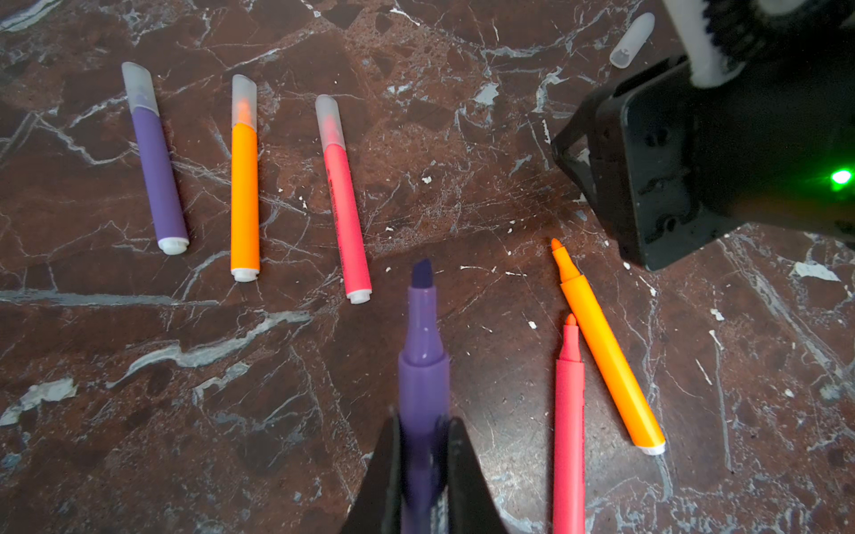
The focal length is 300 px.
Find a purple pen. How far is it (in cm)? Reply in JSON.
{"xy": [167, 216], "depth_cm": 18.9}
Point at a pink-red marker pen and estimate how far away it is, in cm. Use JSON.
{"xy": [352, 249], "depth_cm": 18.5}
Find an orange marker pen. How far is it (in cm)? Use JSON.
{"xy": [245, 138], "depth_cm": 20.1}
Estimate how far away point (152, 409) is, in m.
0.179
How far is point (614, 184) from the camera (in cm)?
11.3
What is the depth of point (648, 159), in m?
0.104
